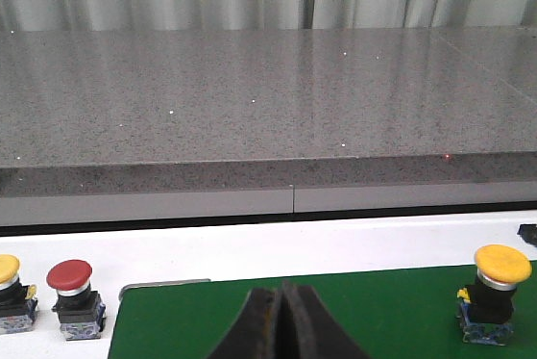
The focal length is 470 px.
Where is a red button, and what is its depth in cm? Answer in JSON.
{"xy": [69, 274], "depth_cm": 42.7}
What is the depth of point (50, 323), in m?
0.479
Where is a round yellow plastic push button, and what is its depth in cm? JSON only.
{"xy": [502, 264], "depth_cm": 36.1}
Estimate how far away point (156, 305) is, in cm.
40.4
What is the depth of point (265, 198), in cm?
60.8
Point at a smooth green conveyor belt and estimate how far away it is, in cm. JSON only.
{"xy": [398, 312], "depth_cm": 39.9}
